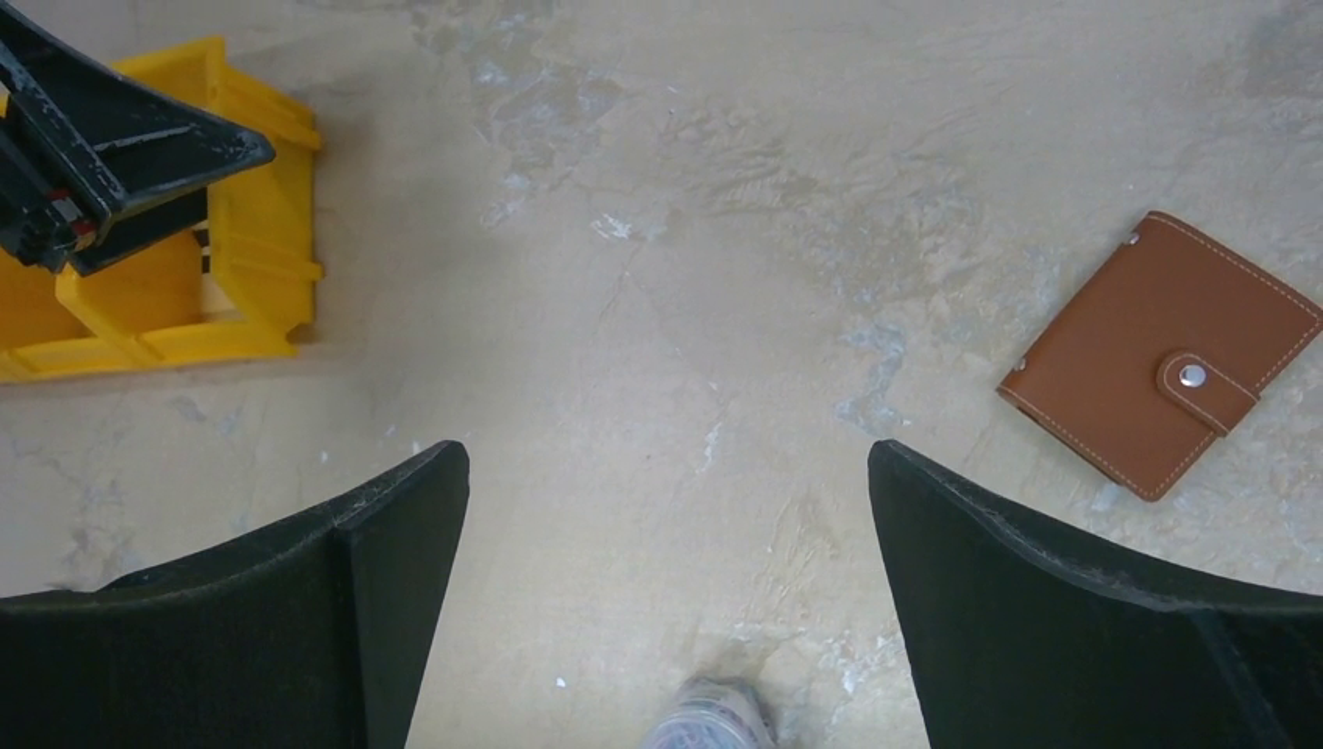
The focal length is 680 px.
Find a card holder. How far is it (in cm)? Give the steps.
Location: (1141, 375)
Edge pixels: (1074, 450), (1245, 260)
Apparent span = √((1245 - 1074)² + (450 - 260)²) = 256 px
Actual span ≈ 10.5 cm
Depth = focal length · actual span / apparent span = 680 · 10.5 / 256 = 27.9 cm
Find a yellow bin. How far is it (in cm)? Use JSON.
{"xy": [172, 297], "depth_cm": 45.1}
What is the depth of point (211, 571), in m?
0.08
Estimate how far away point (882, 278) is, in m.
0.34
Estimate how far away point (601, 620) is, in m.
0.38
